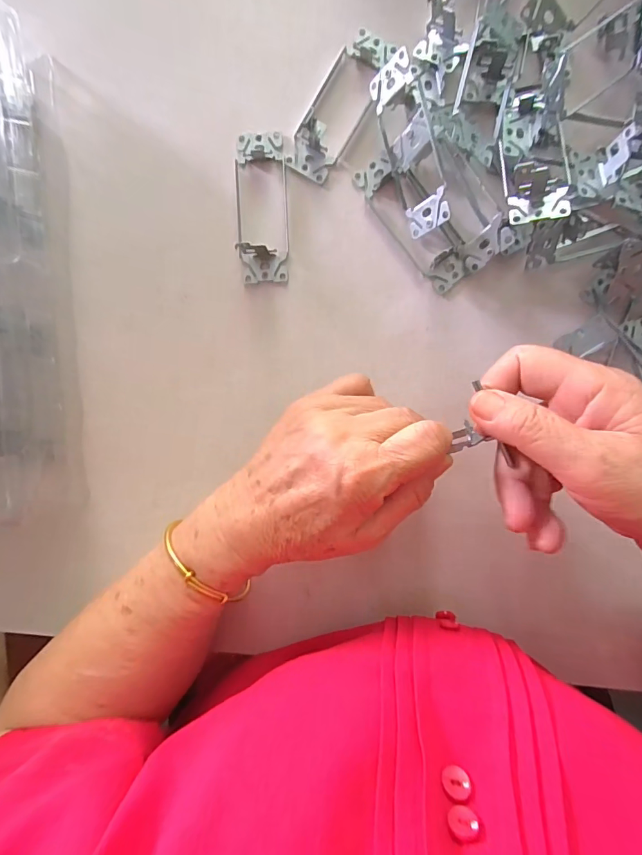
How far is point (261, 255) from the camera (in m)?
0.285
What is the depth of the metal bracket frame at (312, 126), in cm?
28.8
